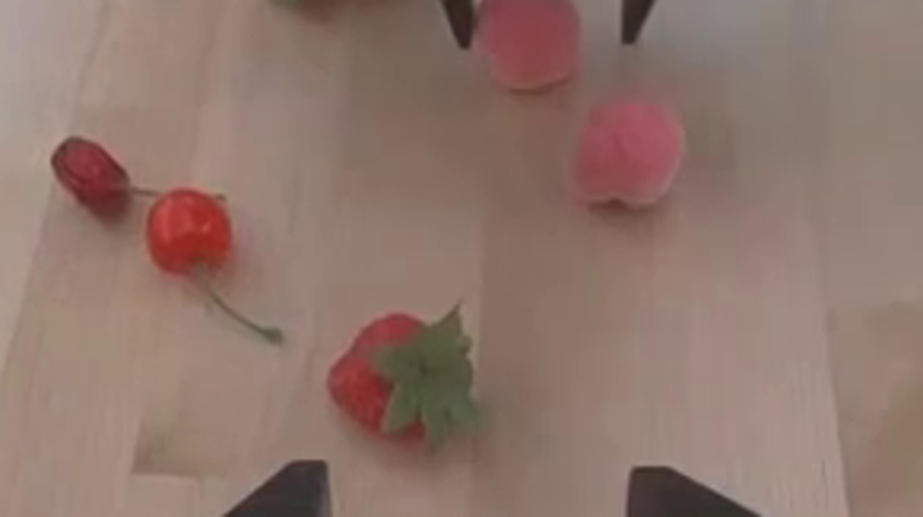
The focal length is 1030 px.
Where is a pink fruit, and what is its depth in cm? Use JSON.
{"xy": [629, 144], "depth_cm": 28.1}
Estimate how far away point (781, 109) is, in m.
0.307
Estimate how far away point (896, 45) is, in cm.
31.2
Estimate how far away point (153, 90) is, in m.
0.345
